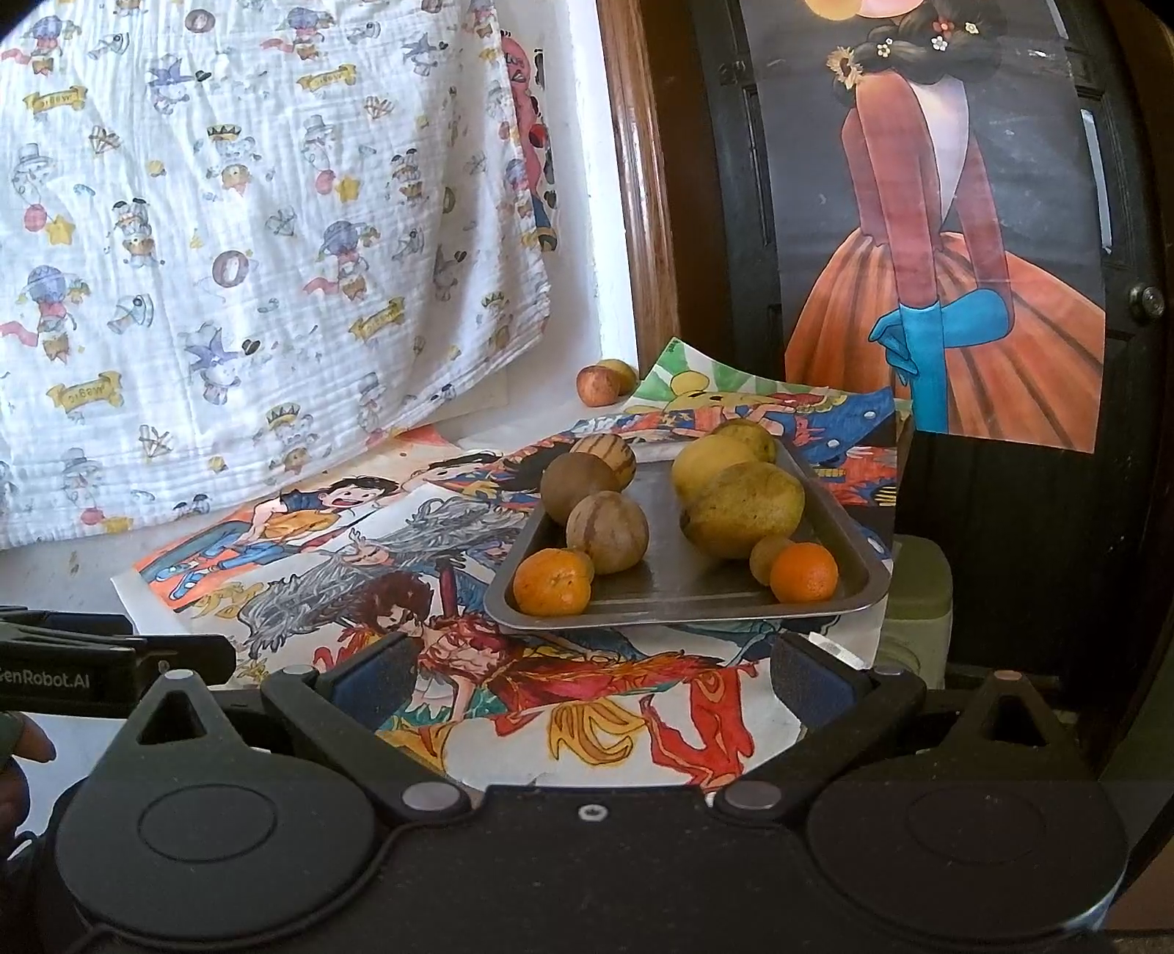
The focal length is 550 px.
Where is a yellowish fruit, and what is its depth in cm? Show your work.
Position in the image: (703, 459)
Opposite edges: (673, 484), (738, 441)
Span in pixels = sqrt((738 - 673)^2 + (484 - 441)^2) = 78 px
Actual span ≈ 5.3 cm
Depth = focal length * actual span / span in pixels = 550 * 5.3 / 78 = 37.4 cm
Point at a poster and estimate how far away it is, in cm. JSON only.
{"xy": [935, 190], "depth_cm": 65.0}
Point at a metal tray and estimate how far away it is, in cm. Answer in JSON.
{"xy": [679, 584], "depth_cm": 29.1}
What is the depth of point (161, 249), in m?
0.32
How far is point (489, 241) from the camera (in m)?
0.62
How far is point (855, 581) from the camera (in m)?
0.26
